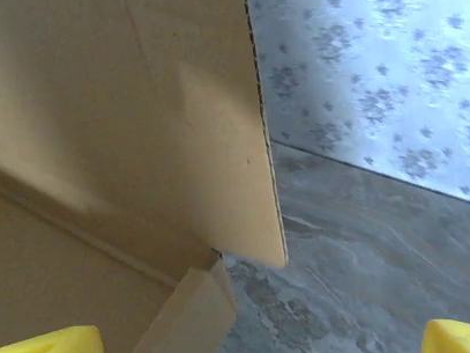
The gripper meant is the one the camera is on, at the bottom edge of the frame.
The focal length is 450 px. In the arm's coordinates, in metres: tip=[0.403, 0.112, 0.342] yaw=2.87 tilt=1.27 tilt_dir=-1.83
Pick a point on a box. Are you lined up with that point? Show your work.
Box: at (69, 178)
Going straight down, the gripper lands: below the image
Offset right in the image ≈ -0.105 m
Offset up in the image ≈ 0.131 m
Image right, in the arm's axes = (cos(yaw), sin(yaw)) = (cos(2.87), sin(2.87)) = (-0.963, 0.268)
Image up, in the arm's axes = (-sin(yaw), cos(yaw)) = (-0.268, -0.963)
Move = offset right × image right + offset up × image up = -0.105 × (-0.963, 0.268) + 0.131 × (-0.268, -0.963) = (0.066, -0.154) m
Target = tip + move = (0.403, 0.112) + (0.066, -0.154) = (0.469, -0.042) m
Length of the move = √(0.066² + (-0.154)²) = 0.168 m
Lined up (within 0.02 m)? 0.168 ≥ 0.02, so no
